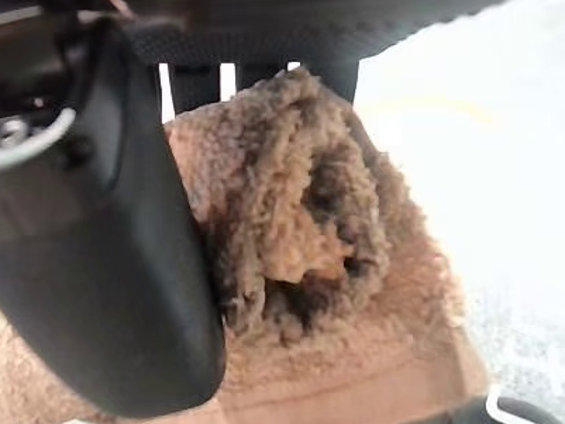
**please estimate depth for pixel column 150, row 319
(in cm) Reply in plain English.**
Pixel column 150, row 319 sits about 7.6 cm away.

**Under 10 cm from the camera, pixel column 421, row 14?**
yep

**From this vantage point, how far off is pixel column 6, row 75 in cm? Reply in plain English.**
5.5 cm from the camera.

